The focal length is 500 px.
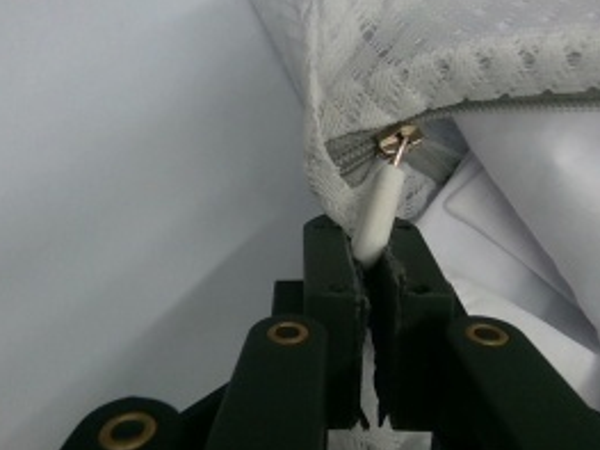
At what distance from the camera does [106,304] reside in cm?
11.7

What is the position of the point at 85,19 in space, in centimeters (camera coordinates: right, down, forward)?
(-6.3, -6.1, 14.7)

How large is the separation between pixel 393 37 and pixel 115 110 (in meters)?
0.077

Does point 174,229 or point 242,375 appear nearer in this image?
point 242,375

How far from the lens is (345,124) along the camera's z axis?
10.6 cm

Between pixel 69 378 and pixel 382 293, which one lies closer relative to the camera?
pixel 382 293

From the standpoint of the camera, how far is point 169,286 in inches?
4.71

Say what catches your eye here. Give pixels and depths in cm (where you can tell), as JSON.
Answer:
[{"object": "brass slider", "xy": [400, 142], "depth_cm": 11.1}, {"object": "bag", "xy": [534, 28]}]

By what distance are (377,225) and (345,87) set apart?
0.034 metres

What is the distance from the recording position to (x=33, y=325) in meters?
0.114

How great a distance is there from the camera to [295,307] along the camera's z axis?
8.7 centimetres

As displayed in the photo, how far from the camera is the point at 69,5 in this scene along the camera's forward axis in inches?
5.83

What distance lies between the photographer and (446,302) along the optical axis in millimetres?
78

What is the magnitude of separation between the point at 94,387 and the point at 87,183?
0.166ft

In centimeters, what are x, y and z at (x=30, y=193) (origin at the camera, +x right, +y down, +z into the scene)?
(-6.8, -0.8, 12.6)

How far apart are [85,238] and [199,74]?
5.7 centimetres

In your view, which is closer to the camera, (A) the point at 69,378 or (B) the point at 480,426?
(B) the point at 480,426

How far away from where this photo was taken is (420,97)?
104 mm
